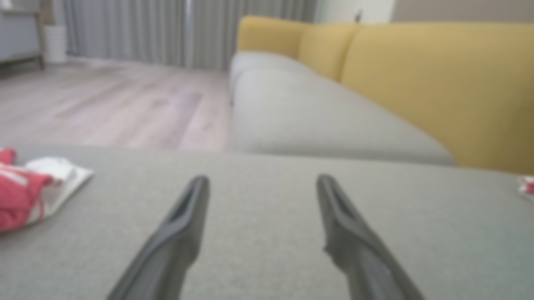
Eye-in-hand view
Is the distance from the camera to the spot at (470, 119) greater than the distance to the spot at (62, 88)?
Nope
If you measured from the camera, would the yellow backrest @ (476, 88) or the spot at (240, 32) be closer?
The yellow backrest @ (476, 88)
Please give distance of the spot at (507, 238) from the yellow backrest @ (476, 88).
About 0.576 metres
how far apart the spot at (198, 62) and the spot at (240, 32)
About 1.071 metres
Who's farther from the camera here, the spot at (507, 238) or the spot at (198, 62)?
The spot at (198, 62)
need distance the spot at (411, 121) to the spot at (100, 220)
About 0.993 metres
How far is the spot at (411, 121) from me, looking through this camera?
About 0.972 metres
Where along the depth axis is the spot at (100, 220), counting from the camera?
About 0.252 metres
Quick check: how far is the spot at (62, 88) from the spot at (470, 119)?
About 2.487 metres
